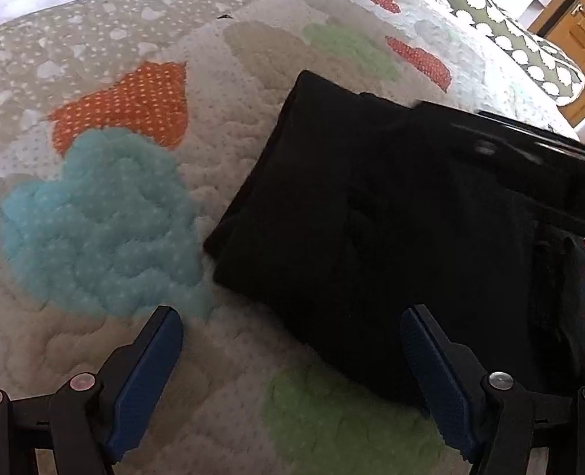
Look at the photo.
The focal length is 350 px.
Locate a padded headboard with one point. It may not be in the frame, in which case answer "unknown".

unknown

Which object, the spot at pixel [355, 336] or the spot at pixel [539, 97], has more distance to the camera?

the spot at pixel [539, 97]

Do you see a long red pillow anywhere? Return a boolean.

false

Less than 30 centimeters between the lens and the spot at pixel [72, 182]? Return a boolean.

true

